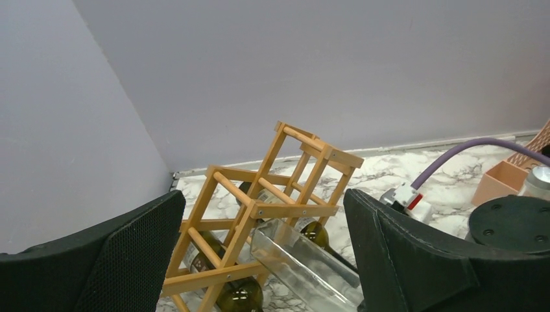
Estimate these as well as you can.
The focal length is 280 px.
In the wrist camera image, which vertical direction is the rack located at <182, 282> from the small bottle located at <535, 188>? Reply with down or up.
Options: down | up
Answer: down
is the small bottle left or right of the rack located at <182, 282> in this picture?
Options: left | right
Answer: right
